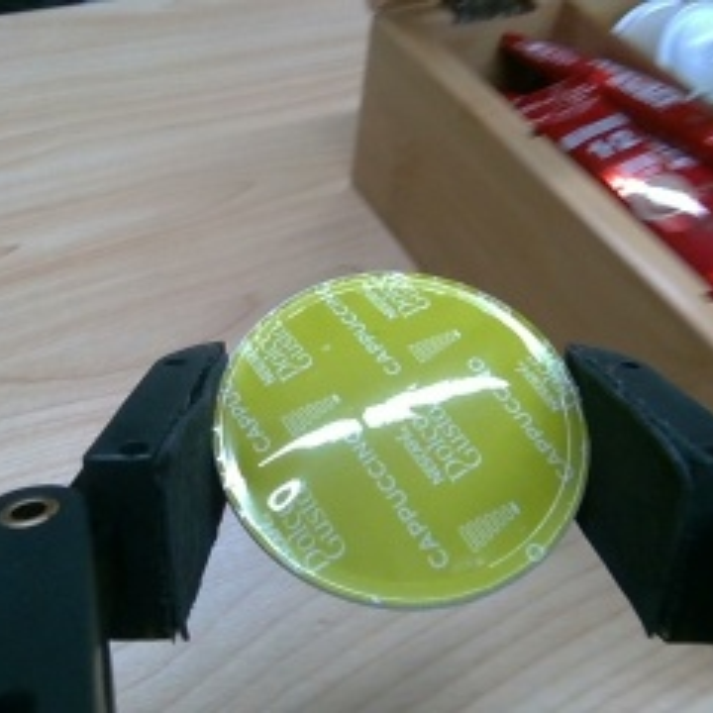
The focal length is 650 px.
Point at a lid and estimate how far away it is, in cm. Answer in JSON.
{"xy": [402, 435], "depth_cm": 7.8}
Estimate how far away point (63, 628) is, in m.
0.052
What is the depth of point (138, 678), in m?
0.164
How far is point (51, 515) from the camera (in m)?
0.065
